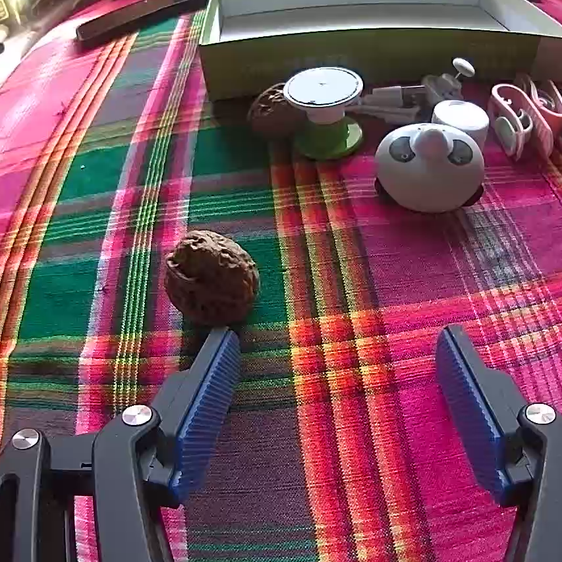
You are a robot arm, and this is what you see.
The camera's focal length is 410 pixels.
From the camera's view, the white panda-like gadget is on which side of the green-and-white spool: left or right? right
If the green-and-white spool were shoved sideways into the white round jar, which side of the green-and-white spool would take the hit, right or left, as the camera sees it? right
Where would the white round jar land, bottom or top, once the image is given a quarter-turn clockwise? bottom
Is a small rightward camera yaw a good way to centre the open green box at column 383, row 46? yes
